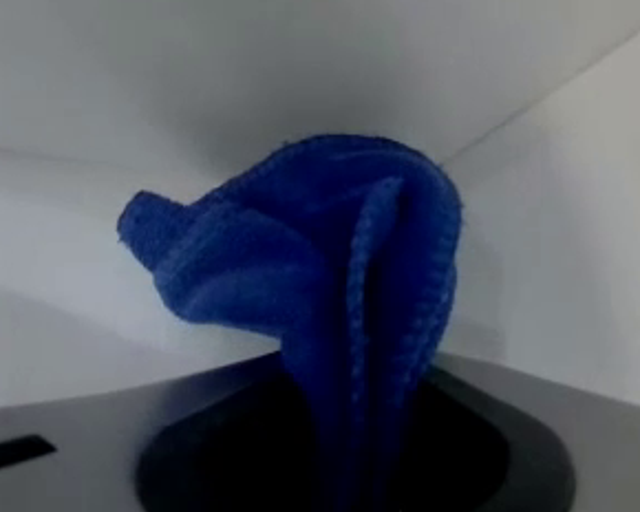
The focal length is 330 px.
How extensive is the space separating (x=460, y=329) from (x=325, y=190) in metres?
0.092

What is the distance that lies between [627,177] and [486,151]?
0.193ft

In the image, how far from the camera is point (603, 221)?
0.287 feet

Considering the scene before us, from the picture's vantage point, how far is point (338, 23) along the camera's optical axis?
6.5cm

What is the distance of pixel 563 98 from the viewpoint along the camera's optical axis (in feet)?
0.308

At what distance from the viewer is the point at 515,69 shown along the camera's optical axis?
85 millimetres

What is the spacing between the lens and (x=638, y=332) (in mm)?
79

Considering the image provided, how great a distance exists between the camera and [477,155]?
0.130 m

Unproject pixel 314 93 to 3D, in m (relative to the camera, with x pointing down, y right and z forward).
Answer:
(-0.046, -0.002, 0.089)

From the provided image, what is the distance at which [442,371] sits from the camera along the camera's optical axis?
8.6 centimetres

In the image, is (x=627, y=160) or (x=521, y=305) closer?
(x=627, y=160)

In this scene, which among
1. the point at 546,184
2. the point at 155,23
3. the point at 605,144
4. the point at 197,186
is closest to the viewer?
the point at 155,23

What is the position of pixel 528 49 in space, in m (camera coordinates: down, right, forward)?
(-0.061, 0.063, 0.076)

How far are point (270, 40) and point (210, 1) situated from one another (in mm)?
17

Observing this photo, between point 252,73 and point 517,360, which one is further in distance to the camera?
point 517,360

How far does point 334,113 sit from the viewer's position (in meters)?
0.099

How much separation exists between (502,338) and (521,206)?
5.5 centimetres
